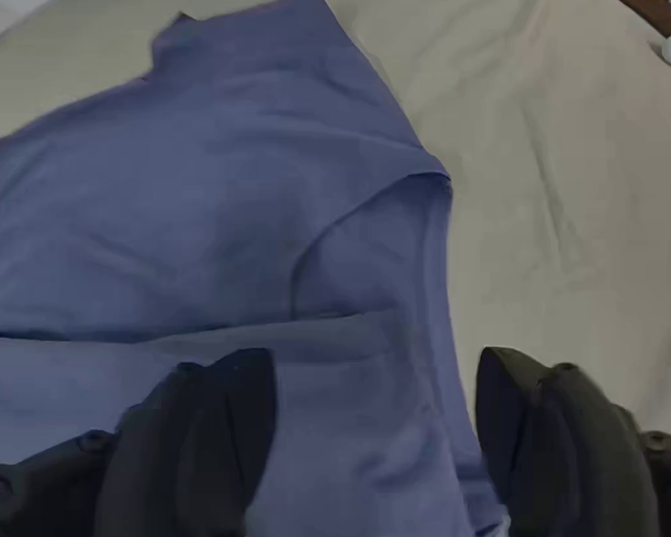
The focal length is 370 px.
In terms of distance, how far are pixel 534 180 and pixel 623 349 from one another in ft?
0.389

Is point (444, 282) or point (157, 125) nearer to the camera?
point (444, 282)

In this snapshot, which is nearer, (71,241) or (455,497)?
(455,497)

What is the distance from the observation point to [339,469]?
0.552ft

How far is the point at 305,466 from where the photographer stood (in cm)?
17.1

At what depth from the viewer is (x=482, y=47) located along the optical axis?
0.878 feet

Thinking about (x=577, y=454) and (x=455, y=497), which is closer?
(x=577, y=454)

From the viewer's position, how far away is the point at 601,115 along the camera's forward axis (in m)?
0.222

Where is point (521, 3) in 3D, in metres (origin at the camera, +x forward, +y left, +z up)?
(0.290, -0.194, 0.272)

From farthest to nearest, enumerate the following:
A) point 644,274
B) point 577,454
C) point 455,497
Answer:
1. point 644,274
2. point 455,497
3. point 577,454

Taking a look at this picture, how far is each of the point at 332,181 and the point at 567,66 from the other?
23.1 cm

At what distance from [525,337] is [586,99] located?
0.201 m

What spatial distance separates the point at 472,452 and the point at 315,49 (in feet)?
1.010

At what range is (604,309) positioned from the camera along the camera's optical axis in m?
0.174

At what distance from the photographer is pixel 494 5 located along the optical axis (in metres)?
0.293

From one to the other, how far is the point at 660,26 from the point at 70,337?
648 mm

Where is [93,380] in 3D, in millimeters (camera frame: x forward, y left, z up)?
(201, 150, -75)

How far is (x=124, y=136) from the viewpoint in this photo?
0.943 ft

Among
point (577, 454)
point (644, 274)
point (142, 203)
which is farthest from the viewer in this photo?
point (142, 203)

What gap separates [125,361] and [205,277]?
0.072m

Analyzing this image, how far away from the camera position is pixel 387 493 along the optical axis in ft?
0.527

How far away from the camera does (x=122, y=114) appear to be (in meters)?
0.293

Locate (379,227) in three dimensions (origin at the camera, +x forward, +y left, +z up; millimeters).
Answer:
(214, -26, 24)
